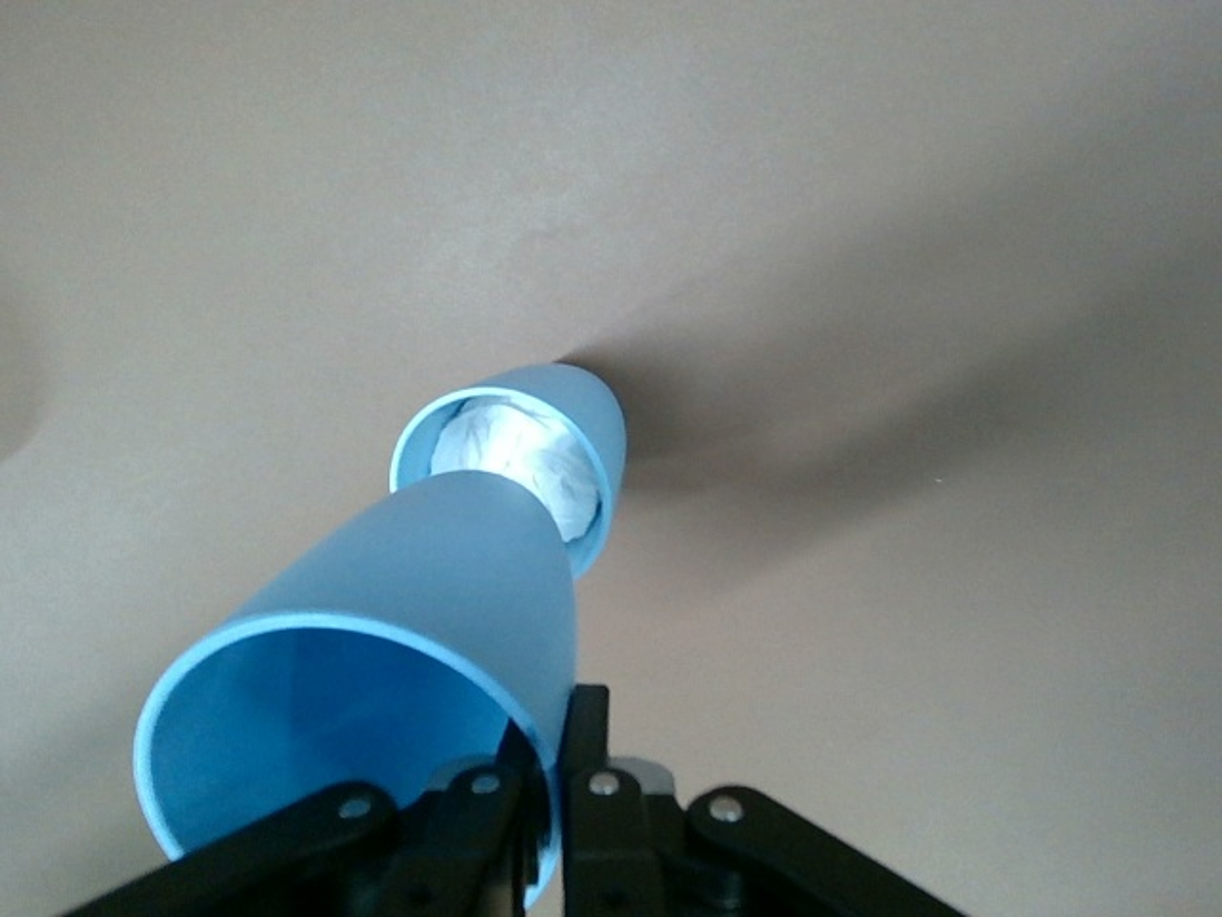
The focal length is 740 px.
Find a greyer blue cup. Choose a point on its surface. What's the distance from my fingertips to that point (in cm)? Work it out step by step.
Where the fingertips would meet: at (567, 730), depth ≈ 16.4 cm
Greyer blue cup: at (384, 663), depth ≈ 20.4 cm
Ahead = object depth - fingertip depth = 20.4 - 16.4 = 4.0 cm
Right of the fingertips ≈ -5.3 cm
Down from the fingertips ≈ -0.4 cm
Total distance = √(ahead² + right² + down²) = √(4.0² + (-5.3)² + (-0.4)²) = 6.7 cm
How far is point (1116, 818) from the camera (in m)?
0.368
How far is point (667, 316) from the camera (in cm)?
33.0
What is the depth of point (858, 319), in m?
0.316
